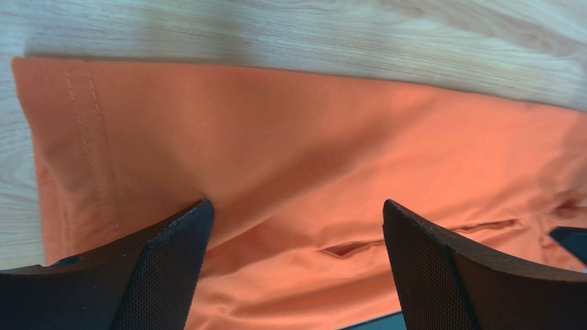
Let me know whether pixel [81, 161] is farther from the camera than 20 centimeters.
No.
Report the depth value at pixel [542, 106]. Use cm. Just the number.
22.7
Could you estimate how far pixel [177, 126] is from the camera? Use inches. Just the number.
4.9
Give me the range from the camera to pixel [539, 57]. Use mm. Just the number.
204
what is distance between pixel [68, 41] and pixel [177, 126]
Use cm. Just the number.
4.5
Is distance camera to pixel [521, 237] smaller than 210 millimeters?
No.
